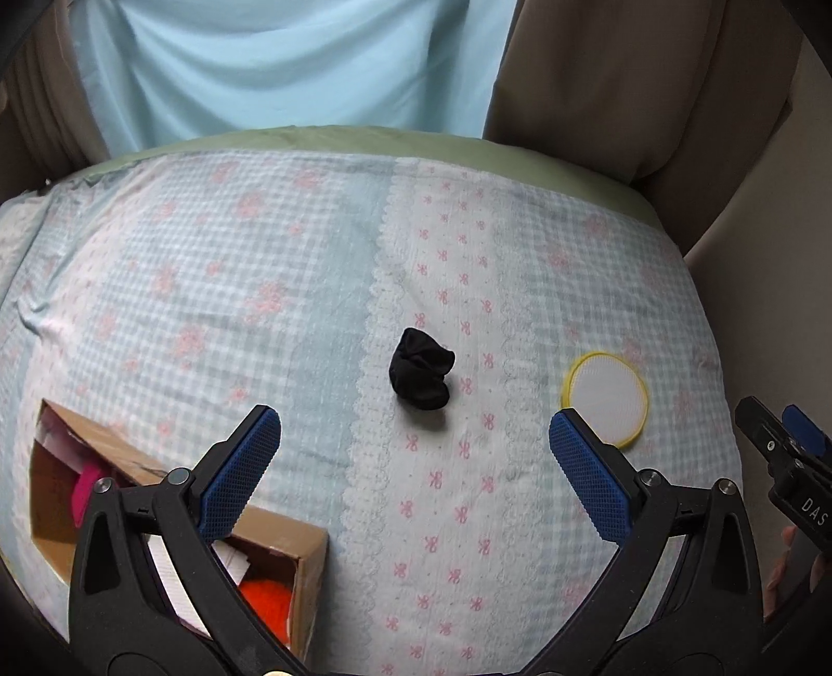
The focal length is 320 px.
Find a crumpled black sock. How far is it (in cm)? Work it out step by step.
Location: (420, 376)
Opposite edges: (409, 404), (435, 342)
Span in pixels = sqrt((435 - 409)**2 + (404 - 342)**2) = 67 px
True span ~ 6.0 cm
Distance from the camera = focal length * true span / span in pixels = 320 * 6.0 / 67 = 28.7 cm
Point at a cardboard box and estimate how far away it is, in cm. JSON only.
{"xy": [307, 546], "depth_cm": 16.1}
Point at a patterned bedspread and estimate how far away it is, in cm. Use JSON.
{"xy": [208, 291], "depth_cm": 32.3}
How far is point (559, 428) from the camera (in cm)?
10.5
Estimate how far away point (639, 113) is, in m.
0.382
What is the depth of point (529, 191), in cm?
44.6
